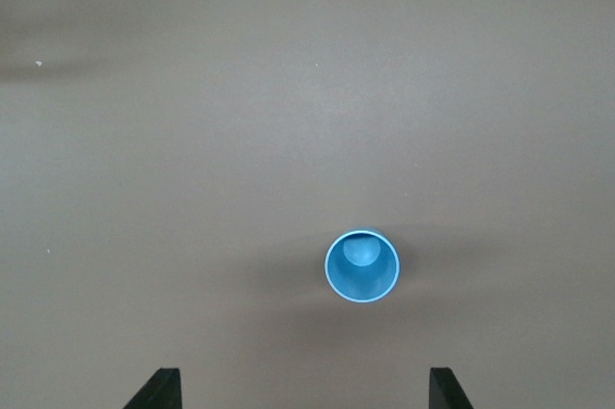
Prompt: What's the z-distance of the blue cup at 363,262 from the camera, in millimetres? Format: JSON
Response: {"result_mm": 547}

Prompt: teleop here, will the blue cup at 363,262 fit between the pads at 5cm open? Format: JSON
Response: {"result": false}

